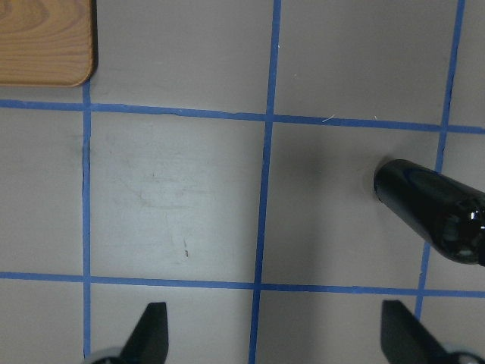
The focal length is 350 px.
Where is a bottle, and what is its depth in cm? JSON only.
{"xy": [443, 208], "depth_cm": 32.8}
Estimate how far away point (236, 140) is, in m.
0.474
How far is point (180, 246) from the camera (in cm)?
49.2
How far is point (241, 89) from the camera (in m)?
0.464
